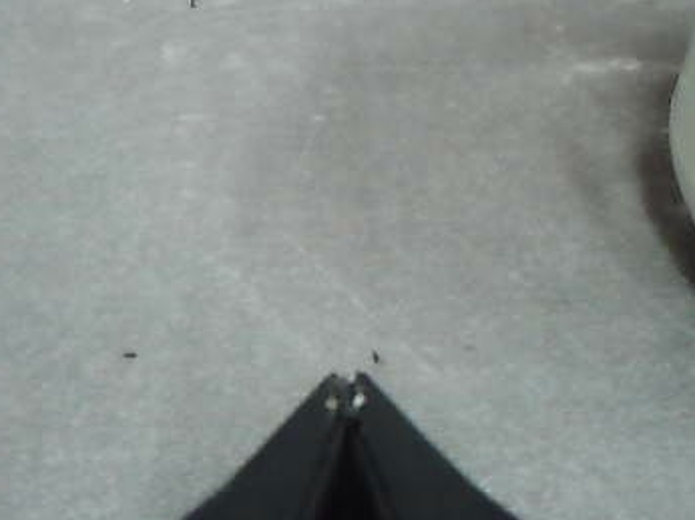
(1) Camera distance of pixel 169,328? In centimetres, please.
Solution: Approx. 27.6 centimetres
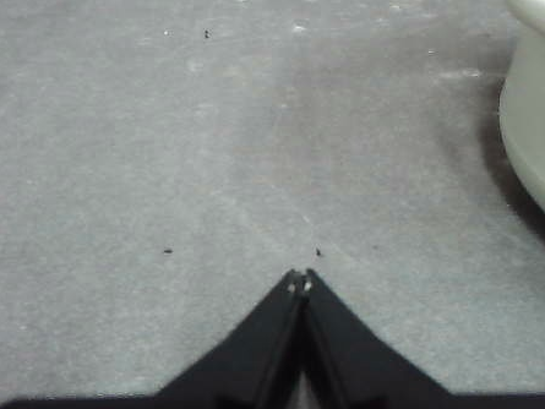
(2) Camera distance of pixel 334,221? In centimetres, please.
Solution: Approx. 28.3 centimetres
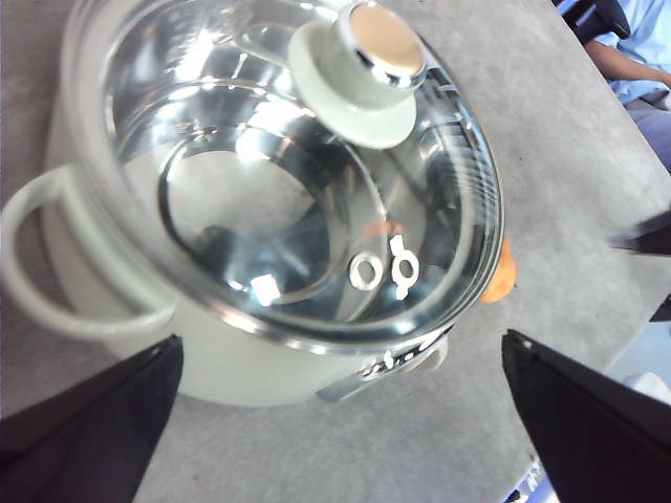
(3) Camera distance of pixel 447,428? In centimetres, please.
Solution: Approx. 37.7 centimetres
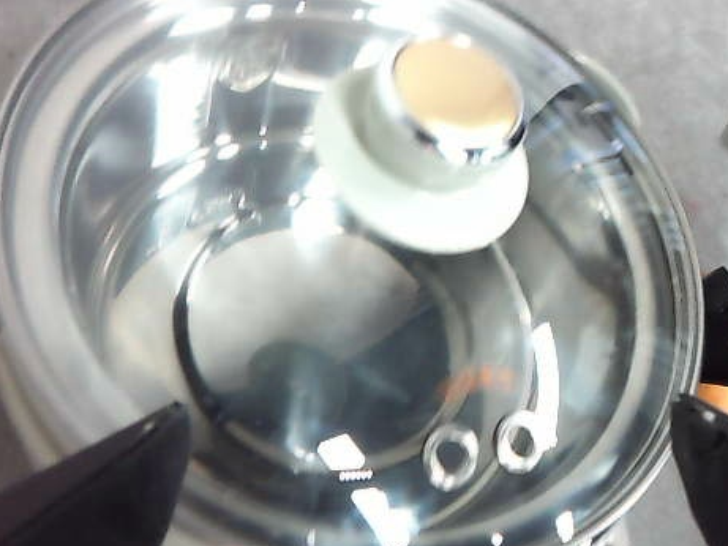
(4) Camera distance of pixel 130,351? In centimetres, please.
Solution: Approx. 28.1 centimetres
